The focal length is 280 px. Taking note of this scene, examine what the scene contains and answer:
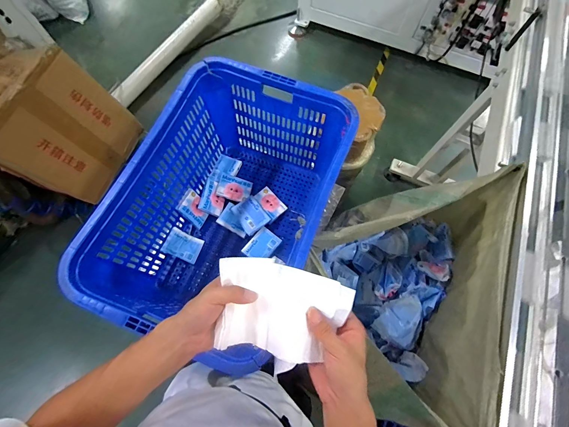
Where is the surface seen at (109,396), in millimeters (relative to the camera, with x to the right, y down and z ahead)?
(-223, 233, 359)

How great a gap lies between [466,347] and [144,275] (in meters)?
0.933

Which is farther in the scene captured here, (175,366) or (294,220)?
(294,220)

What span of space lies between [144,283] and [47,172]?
105.7 centimetres

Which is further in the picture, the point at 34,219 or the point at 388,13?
the point at 388,13

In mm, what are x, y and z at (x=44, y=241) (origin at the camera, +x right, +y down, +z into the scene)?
(-1584, 182, 1856)

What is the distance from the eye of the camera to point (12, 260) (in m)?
1.823

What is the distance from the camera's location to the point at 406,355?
80.1 cm

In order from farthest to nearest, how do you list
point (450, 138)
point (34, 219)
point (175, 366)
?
1. point (34, 219)
2. point (450, 138)
3. point (175, 366)

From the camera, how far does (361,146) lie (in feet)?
3.451

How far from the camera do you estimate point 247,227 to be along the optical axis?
100.4cm

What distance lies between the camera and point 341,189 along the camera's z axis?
1.134 m

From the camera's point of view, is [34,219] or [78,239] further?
[34,219]

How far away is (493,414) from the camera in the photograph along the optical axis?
1.575 feet

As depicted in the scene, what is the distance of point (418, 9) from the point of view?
2.038 meters

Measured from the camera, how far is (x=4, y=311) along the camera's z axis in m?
1.837

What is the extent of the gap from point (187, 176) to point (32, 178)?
109.7 centimetres

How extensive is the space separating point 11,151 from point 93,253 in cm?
108.4

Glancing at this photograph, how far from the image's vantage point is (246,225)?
1.009m

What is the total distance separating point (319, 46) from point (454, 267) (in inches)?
84.77

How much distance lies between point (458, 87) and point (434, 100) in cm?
34.2

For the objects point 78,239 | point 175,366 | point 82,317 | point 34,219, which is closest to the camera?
point 175,366

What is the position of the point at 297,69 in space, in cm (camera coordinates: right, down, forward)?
(11.7, -128.4, 252.5)
